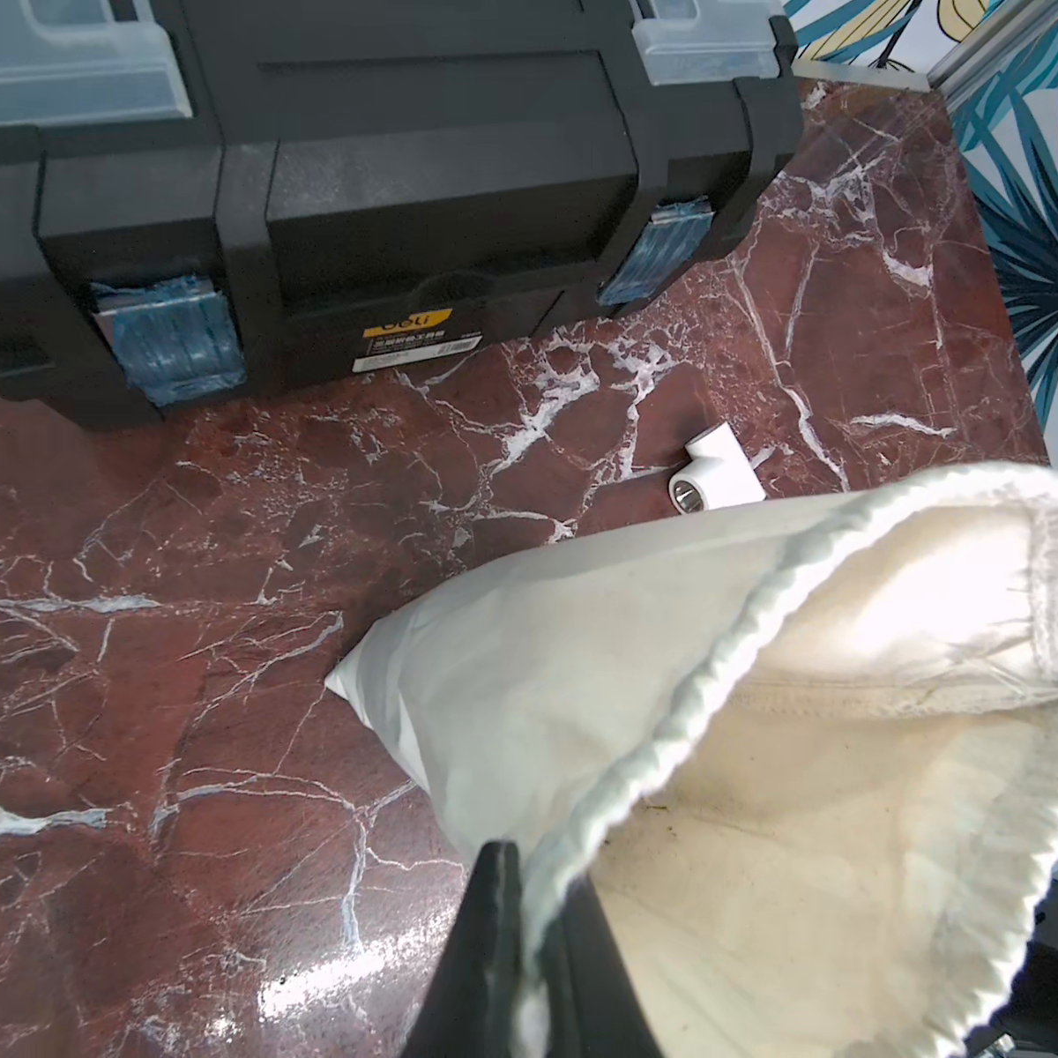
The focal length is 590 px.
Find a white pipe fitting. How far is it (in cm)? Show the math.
Pixel: (717, 482)
Endpoints: (671, 497), (747, 459)
Apparent size = √((747 − 671)² + (497 − 459)²) = 85 px
Actual size ≈ 6.0 cm
Distance = focal length × actual size / apparent size = 590 × 6.0 / 85 = 41.6 cm
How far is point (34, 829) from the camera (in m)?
0.30
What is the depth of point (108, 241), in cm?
20.2
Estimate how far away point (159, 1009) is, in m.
0.30
